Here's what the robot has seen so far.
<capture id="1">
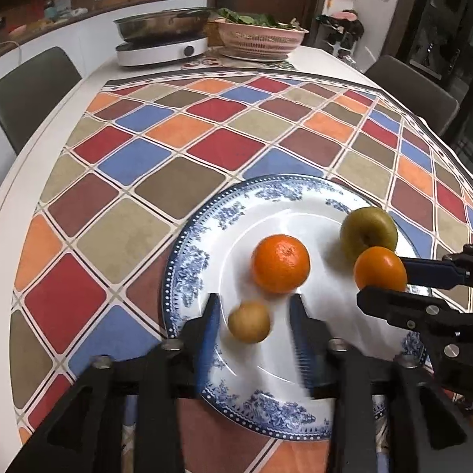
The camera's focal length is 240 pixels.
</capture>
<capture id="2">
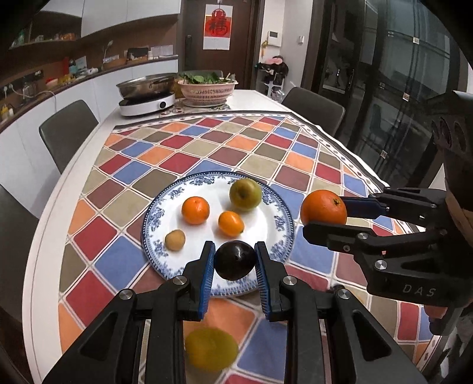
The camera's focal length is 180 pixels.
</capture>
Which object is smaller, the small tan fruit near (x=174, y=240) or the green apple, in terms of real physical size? small tan fruit
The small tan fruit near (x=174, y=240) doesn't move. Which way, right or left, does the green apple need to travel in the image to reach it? left
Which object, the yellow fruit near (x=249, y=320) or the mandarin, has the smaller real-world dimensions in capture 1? yellow fruit
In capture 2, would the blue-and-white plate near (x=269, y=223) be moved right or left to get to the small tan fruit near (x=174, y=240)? left
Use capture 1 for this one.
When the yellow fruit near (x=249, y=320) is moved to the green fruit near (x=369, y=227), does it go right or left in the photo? right
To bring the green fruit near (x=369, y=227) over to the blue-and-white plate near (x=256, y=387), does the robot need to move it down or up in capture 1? down
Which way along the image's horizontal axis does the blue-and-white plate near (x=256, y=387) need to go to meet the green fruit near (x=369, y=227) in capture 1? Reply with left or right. right
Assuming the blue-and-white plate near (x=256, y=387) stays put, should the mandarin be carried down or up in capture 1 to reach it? down
